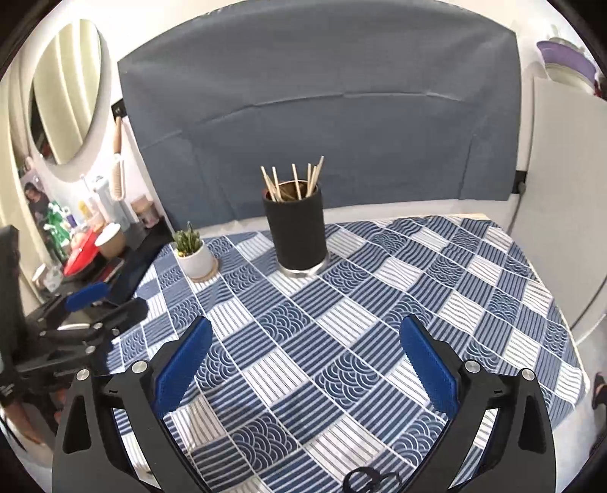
Q1. Estimate how far from the lens the spot at pixel 384,345 is.
1: 32 cm 2: 16 cm
A1. 1

Q2. Estimate how far from the lens the spot at pixel 439,118 is.
1: 93 cm 2: 45 cm 3: 10 cm 4: 22 cm
A2. 2

Q3. Estimate how far from the lens the spot at pixel 488,310 is.
1: 19 cm 2: 31 cm
A3. 2

